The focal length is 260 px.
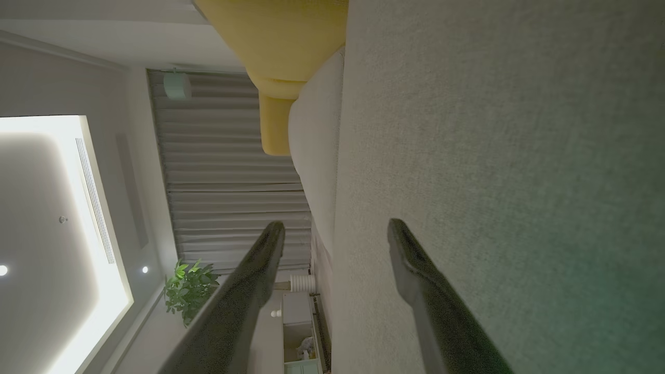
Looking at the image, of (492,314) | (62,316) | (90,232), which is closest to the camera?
(492,314)

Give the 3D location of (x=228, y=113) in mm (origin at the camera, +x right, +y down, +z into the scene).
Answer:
(-1358, -1233, 3330)

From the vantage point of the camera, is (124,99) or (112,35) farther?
(124,99)

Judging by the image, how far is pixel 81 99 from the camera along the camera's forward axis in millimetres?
2411

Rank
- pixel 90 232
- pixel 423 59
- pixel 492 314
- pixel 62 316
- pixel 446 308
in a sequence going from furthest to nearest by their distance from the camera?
pixel 90 232, pixel 62 316, pixel 423 59, pixel 492 314, pixel 446 308

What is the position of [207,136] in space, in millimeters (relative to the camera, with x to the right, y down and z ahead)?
(-1664, -940, 3373)

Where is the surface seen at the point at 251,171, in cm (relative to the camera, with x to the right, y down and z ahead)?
(-114.6, -51.9, 361.9)

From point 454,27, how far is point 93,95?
12.132 feet

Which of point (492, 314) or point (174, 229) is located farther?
point (174, 229)

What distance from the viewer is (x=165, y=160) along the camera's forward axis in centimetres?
338.3

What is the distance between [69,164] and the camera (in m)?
2.30

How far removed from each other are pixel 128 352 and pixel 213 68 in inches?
128.30

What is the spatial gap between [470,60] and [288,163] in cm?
362.4

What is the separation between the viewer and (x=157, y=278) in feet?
11.81

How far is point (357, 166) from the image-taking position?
28.3 cm

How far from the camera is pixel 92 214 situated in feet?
8.38

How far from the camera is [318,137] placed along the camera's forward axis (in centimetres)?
68.2

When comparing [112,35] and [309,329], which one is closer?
[112,35]

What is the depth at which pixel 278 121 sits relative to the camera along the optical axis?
2.67 meters

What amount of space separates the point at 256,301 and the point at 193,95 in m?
3.84

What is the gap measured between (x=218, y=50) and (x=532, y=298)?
2584mm

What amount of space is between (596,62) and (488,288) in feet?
0.31

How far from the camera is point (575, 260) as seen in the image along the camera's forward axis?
0.09 metres
